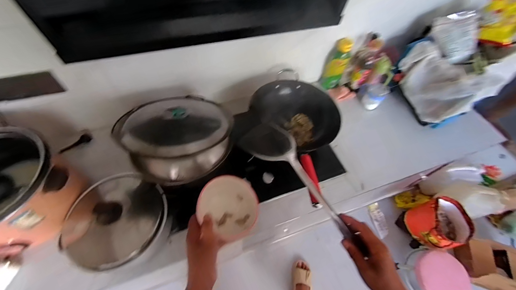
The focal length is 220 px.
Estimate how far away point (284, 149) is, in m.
0.442
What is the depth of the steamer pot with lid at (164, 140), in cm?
69.3
